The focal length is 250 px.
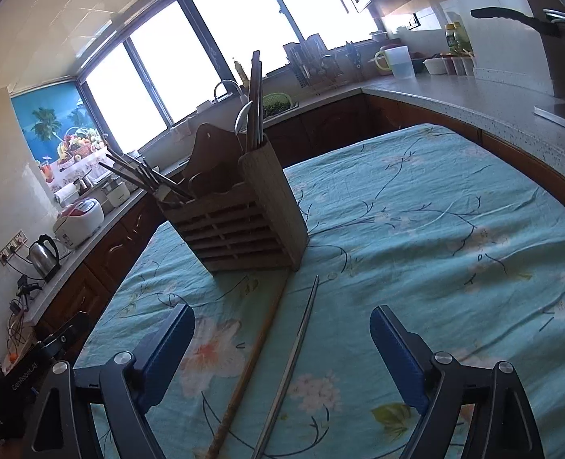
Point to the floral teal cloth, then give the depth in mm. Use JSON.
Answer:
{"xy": [437, 244], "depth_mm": 210}

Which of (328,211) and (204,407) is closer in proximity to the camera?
(204,407)

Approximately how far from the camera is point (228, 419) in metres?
0.153

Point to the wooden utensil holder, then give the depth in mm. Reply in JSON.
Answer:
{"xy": [235, 220], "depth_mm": 264}

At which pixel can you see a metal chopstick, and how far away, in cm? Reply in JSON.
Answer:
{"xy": [289, 370], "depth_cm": 17.7}

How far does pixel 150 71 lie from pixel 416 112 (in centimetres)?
214.9

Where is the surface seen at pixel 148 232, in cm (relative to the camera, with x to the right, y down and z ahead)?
(-81.3, 1.3, 136.2)

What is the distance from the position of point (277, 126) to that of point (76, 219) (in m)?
1.177

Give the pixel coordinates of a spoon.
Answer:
(244, 115)

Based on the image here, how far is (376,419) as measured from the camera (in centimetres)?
11.8

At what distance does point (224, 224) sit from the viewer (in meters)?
0.272

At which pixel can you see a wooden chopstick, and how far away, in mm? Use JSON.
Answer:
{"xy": [249, 368], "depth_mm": 188}

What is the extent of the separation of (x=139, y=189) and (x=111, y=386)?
1875 millimetres

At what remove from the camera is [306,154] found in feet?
4.271

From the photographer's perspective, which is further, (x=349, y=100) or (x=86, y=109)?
(x=86, y=109)

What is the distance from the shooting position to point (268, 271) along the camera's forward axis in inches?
11.66

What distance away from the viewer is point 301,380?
0.167 m

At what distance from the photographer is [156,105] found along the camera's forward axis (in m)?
1.799

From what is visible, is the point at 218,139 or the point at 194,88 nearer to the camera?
the point at 218,139

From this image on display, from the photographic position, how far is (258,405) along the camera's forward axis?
0.526 feet

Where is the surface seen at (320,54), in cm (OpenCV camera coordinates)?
(24.0, -110.9, 128.0)

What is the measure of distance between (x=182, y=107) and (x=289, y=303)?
213.9 centimetres
